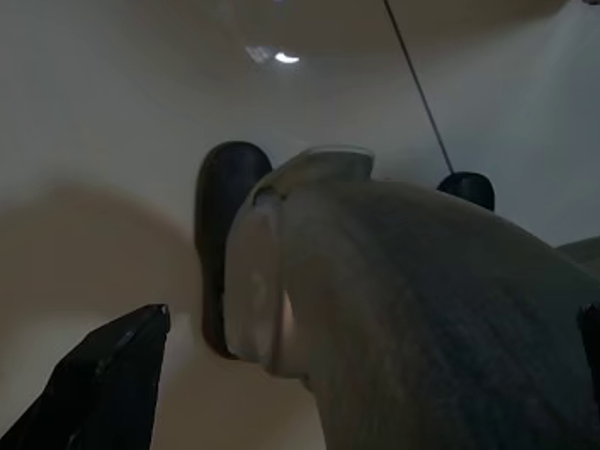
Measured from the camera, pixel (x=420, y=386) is twelve centimetres away.
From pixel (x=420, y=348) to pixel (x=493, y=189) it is fifty-four centimetres.
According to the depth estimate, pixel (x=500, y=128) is sixty-six centimetres from the camera.
